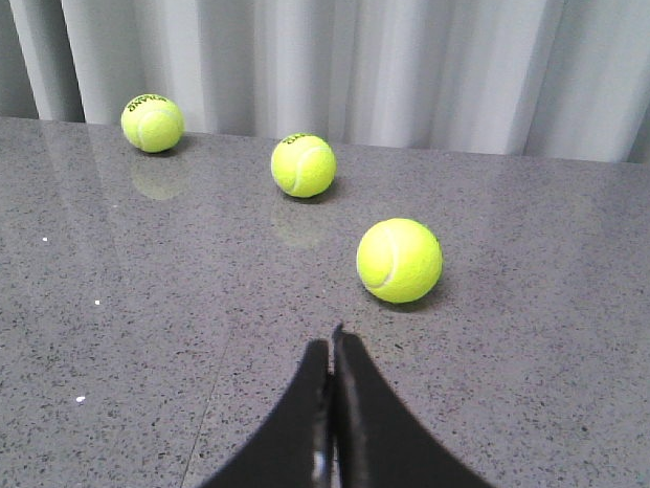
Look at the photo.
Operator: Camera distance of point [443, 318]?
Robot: 40.1 cm from the camera.
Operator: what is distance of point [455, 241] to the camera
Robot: Around 49.3 cm.
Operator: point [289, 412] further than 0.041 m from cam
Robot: Yes
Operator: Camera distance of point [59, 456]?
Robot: Approximately 29.4 cm.
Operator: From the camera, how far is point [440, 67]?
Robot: That's 63.9 cm.
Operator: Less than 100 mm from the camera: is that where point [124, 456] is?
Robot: No
